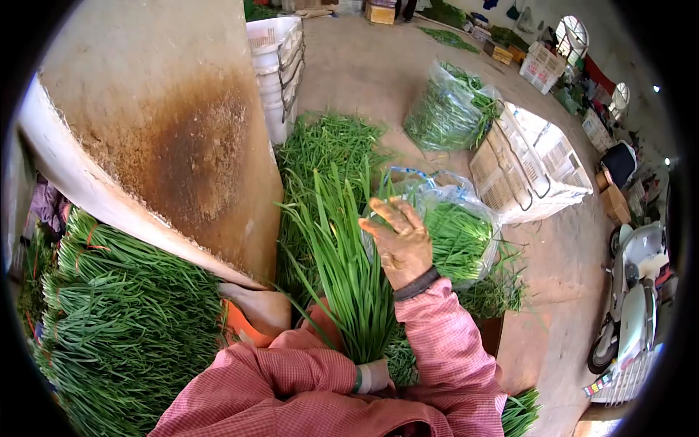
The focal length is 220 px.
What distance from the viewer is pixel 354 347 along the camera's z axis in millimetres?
360

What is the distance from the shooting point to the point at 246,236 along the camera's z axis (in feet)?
1.679

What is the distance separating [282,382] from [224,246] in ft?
0.910

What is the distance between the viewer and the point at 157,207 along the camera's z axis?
20.0 centimetres

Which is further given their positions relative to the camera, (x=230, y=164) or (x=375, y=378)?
(x=230, y=164)

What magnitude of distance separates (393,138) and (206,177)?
1.030m

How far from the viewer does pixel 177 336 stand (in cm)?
47.8

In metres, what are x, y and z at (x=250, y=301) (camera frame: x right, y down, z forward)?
(-0.325, 0.279, 0.696)

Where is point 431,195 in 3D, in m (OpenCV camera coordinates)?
(0.337, -0.096, 0.802)

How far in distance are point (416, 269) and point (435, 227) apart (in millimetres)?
581

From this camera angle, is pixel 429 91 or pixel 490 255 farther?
pixel 429 91

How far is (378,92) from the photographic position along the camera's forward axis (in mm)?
1333

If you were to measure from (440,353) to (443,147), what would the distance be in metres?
1.122

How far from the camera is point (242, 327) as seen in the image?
0.642 m

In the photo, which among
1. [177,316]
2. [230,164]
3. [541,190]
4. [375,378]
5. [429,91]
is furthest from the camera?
[429,91]

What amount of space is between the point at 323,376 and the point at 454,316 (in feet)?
0.721

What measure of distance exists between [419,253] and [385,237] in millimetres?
46

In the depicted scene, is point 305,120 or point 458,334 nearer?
point 458,334

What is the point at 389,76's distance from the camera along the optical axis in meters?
1.415

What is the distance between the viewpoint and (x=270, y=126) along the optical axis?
850mm

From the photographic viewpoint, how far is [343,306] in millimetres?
368

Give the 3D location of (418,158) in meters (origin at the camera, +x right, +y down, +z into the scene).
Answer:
(0.393, -0.328, 1.095)

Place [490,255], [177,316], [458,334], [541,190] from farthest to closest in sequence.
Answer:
[490,255]
[541,190]
[177,316]
[458,334]
